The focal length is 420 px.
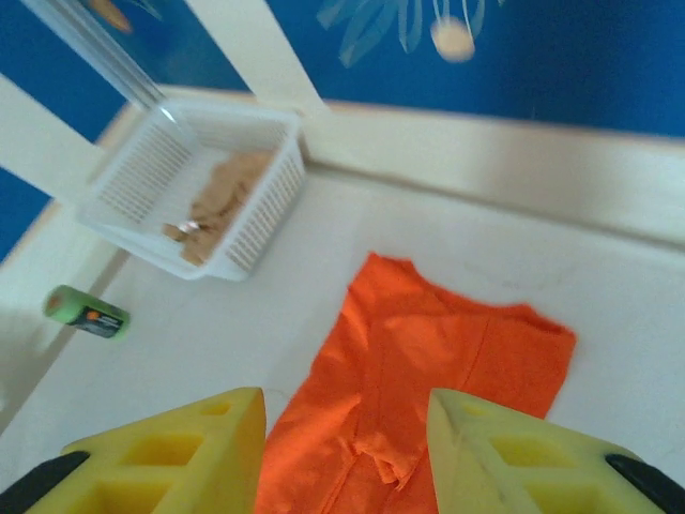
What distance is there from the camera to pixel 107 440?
6.8 centimetres

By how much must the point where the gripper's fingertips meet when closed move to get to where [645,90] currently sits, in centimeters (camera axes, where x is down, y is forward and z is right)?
(-15.1, 20.0, 21.4)

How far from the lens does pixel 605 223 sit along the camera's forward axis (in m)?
0.439

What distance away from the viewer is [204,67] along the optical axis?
0.583 meters

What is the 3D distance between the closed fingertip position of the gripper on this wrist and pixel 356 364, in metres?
0.383

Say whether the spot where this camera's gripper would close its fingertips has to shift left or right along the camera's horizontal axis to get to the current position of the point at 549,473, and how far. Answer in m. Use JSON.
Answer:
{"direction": "right", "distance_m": 0.029}

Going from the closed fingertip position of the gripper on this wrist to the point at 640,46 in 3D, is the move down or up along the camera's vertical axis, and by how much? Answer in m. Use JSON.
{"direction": "up", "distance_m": 0.170}

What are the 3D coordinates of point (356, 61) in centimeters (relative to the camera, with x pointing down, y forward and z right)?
(-19.5, 41.9, 1.6)

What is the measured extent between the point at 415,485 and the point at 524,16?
1.294 ft

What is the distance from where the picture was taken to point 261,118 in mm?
597

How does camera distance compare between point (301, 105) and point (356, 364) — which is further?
point (301, 105)

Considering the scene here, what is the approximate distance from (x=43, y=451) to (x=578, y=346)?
695 mm

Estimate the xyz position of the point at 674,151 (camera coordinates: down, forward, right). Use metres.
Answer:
(-0.082, 0.325, 0.261)

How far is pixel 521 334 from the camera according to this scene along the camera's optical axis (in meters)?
0.397

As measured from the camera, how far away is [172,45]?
0.575 m

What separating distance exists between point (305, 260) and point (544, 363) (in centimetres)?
31.7

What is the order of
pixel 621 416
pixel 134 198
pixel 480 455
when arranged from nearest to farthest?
pixel 480 455 < pixel 621 416 < pixel 134 198

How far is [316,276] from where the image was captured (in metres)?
0.555

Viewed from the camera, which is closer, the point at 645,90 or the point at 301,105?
the point at 645,90

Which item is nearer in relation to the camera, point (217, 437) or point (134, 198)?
point (217, 437)

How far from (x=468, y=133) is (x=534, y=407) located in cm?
27.1

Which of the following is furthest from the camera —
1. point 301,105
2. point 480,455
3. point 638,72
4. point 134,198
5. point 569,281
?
point 134,198

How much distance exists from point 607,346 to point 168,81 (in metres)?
0.708

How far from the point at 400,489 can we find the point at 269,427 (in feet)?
0.553

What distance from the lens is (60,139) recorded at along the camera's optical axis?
0.662 m

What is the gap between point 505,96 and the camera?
36.4cm

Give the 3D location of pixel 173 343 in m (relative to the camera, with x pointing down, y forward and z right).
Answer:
(0.124, 0.602, -0.239)
